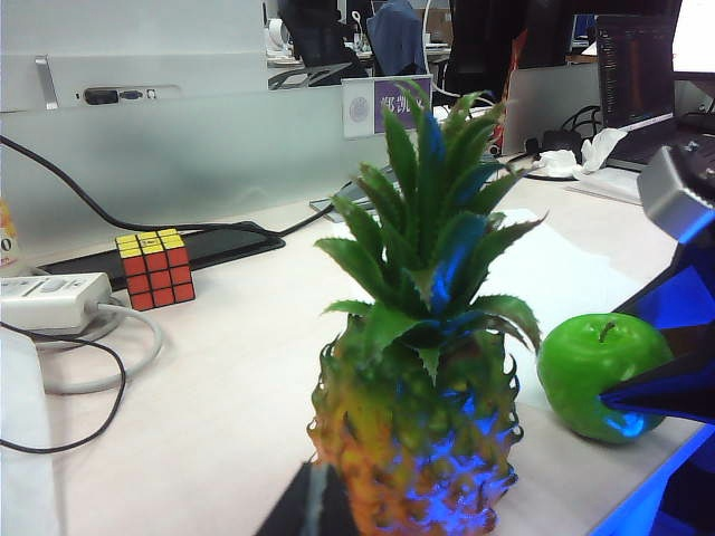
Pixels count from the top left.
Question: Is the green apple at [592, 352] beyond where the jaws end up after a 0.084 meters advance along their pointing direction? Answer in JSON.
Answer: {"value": true}

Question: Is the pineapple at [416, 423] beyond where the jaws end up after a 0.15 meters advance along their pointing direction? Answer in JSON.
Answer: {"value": false}

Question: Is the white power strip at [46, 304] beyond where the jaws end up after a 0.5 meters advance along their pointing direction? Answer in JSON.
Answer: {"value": false}

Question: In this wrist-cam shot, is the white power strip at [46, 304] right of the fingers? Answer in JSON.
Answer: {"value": false}

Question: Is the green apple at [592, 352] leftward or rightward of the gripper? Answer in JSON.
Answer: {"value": "right"}

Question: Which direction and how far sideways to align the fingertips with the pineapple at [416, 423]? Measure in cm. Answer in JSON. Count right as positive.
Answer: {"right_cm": 2.8}

